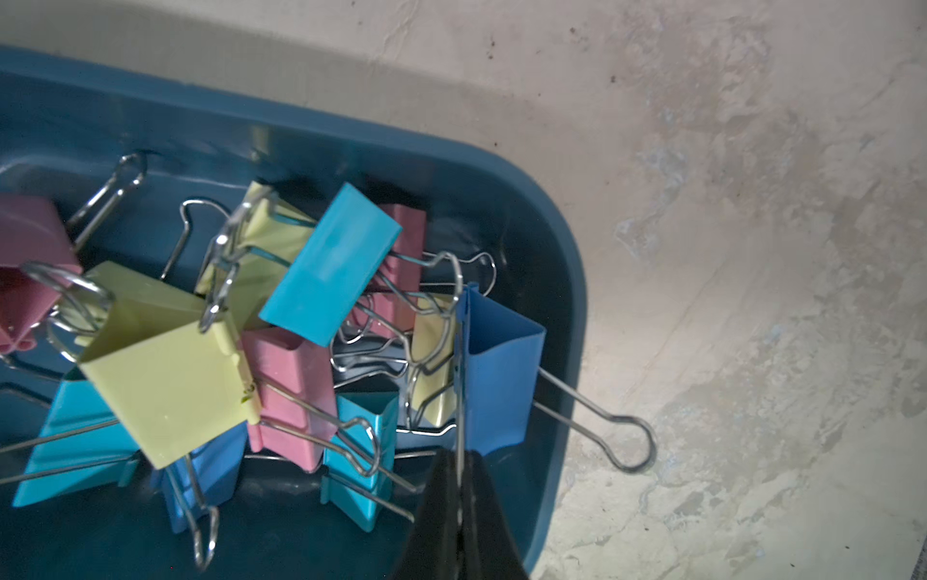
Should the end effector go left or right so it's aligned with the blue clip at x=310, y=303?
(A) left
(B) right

(A) left

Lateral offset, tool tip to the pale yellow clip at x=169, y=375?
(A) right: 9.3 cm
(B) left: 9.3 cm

(B) left: 9.3 cm

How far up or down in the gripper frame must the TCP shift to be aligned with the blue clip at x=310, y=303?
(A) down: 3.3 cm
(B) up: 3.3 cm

(B) up: 3.3 cm

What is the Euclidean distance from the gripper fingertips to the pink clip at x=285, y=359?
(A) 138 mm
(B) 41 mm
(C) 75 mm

(C) 75 mm

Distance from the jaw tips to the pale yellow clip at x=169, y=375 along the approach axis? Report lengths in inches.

0.7 in

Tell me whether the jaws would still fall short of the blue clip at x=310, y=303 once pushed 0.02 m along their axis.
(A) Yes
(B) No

(A) Yes

